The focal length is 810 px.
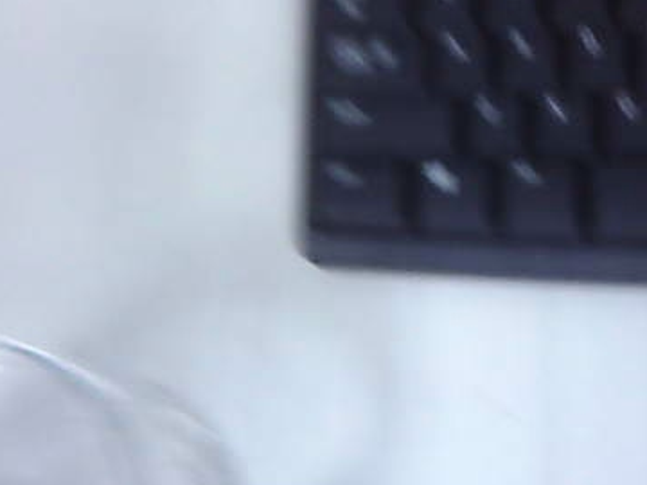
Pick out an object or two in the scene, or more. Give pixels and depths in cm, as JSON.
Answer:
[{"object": "box", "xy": [17, 476], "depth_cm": 24.9}]

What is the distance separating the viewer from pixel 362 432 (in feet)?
0.76

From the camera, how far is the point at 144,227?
266mm

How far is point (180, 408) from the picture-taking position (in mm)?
245

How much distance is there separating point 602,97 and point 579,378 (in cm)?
7.7

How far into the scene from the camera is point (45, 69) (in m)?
0.29

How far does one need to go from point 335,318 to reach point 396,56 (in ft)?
0.26

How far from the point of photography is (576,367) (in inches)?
8.73

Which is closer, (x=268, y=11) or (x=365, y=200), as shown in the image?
(x=365, y=200)

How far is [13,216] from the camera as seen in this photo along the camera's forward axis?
0.28 metres

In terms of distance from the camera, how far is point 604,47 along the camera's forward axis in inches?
8.55

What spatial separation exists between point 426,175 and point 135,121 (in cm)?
10.7

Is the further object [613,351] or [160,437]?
[160,437]

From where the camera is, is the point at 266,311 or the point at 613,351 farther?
the point at 266,311

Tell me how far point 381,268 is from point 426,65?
0.06 m

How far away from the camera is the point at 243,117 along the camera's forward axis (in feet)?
0.88

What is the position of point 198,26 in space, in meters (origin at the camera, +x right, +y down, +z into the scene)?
(-0.042, -0.074, 0.284)

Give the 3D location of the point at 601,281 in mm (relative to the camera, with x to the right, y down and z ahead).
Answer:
(75, 10, 213)
